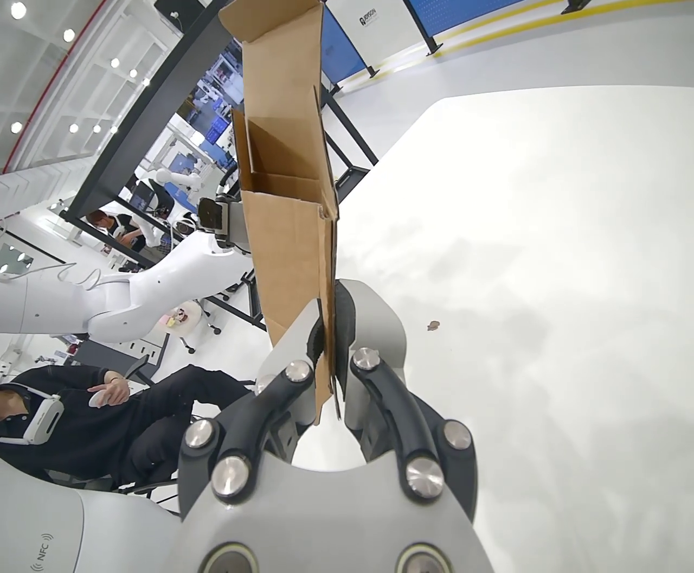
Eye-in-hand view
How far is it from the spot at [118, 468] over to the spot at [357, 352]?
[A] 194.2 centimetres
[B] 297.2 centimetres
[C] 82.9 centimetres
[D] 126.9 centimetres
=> [D]
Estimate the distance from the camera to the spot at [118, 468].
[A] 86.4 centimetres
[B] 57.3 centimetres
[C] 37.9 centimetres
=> [A]
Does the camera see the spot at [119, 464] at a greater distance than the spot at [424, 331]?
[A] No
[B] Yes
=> [B]
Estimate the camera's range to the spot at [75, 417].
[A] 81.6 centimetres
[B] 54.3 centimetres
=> [A]
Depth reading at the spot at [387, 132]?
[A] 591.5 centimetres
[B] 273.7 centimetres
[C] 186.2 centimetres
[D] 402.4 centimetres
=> [C]
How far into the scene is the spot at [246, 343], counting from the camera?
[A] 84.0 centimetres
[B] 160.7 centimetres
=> [B]
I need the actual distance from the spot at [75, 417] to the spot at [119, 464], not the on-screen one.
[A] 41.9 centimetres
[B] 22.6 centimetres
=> [B]
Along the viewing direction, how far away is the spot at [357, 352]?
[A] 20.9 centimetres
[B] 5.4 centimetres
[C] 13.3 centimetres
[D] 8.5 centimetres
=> [D]
